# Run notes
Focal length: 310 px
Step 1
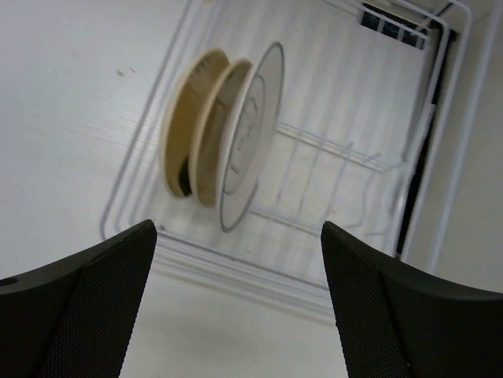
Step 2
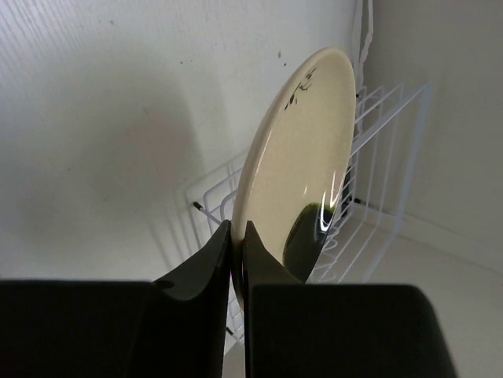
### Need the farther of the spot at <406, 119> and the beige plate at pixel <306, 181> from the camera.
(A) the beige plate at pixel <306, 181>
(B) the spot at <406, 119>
B

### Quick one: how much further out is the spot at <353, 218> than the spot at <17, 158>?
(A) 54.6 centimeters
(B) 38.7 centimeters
A

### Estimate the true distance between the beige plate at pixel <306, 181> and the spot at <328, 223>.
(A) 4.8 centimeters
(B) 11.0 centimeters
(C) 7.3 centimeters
A

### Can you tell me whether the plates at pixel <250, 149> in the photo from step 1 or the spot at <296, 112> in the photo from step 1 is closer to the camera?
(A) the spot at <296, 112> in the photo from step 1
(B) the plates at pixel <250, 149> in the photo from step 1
B

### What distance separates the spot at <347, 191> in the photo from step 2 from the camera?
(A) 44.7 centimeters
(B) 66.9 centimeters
B

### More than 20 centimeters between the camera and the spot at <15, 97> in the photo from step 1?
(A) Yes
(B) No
A

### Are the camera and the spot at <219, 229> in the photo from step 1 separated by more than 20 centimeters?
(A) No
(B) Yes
B

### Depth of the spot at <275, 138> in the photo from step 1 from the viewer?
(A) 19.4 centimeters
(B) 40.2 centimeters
B

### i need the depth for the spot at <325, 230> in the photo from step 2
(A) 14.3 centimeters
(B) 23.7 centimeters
B

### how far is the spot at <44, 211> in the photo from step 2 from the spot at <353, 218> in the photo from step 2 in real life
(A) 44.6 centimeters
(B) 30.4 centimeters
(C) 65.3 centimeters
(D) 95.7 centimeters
C

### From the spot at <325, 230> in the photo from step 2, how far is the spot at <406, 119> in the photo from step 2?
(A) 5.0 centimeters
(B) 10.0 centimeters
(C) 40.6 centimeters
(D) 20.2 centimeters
C

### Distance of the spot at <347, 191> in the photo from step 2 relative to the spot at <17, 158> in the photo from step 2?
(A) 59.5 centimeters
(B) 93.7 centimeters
A

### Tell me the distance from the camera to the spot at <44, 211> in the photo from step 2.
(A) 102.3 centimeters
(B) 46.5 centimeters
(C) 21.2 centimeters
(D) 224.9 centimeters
C

